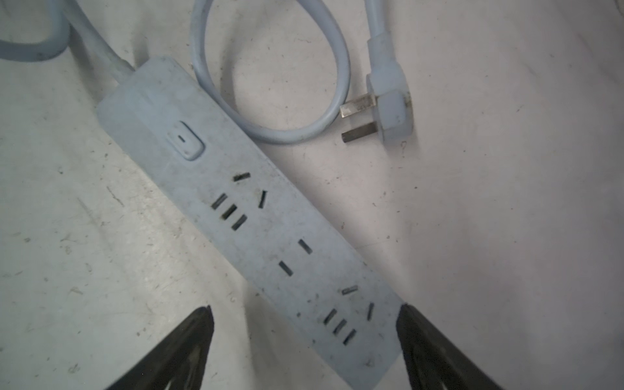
<question>Suppose the power strip stays put and the plug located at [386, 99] gets nudged toward it. Seen from the camera, does the plug slide left or right?</question>
<answer>left</answer>
<question>From the viewpoint of someone facing the lens, which side is the plug on when compared to the power strip, left or right?</question>
<answer>left</answer>
